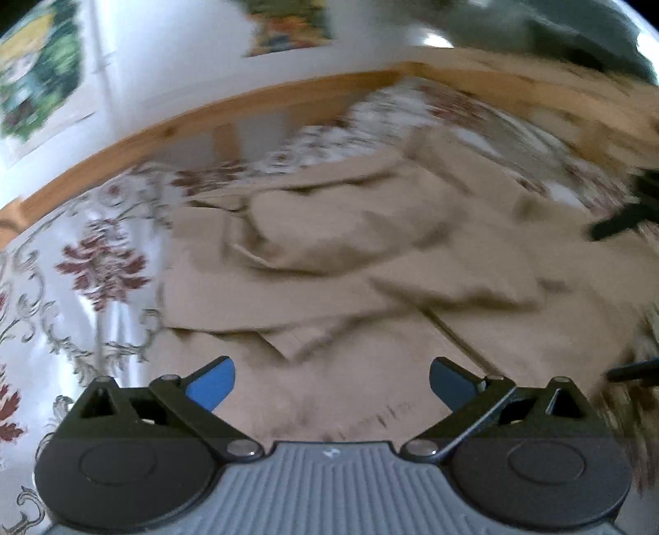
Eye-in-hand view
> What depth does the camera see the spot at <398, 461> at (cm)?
About 5.5 cm from the camera.
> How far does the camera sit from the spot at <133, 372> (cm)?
Maybe 26.1 cm.
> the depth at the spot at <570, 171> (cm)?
36.3 cm or so.
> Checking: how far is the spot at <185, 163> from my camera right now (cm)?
Approximately 55.2 cm.
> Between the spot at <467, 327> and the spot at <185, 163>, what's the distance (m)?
Around 0.599 m.
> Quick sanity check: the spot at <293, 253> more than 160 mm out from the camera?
Yes
